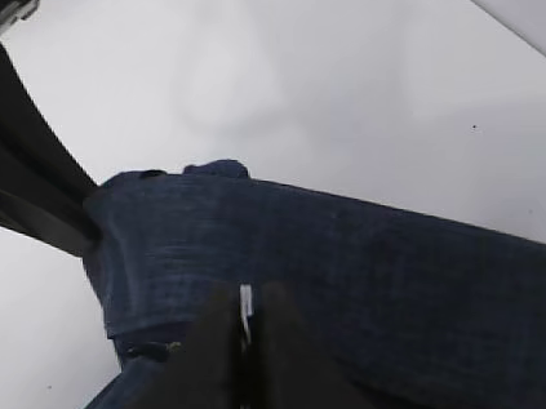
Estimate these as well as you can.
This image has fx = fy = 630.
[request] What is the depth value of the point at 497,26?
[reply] 17 inches
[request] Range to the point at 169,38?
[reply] 18 inches
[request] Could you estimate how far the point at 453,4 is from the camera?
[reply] 17 inches
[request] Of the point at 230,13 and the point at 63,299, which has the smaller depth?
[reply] the point at 63,299
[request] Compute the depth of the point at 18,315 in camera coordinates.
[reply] 16 inches
